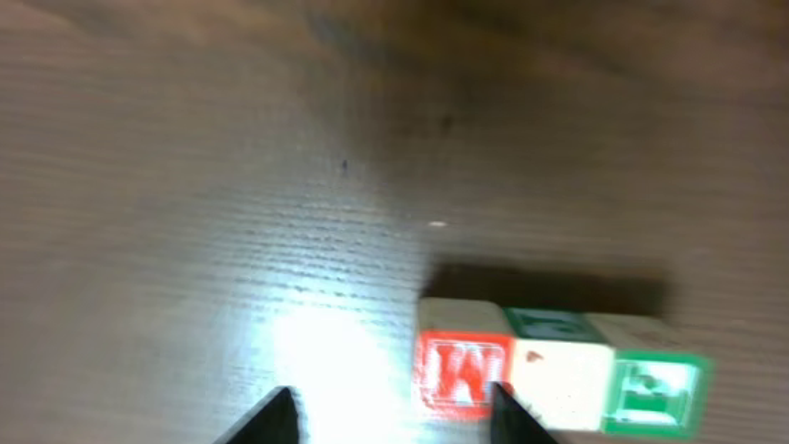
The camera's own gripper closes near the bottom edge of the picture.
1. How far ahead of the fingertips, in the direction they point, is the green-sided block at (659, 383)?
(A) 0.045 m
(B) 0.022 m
(A) 0.045 m
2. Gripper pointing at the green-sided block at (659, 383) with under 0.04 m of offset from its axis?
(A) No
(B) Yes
(A) No
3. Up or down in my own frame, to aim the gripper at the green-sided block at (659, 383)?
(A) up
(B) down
(B) down
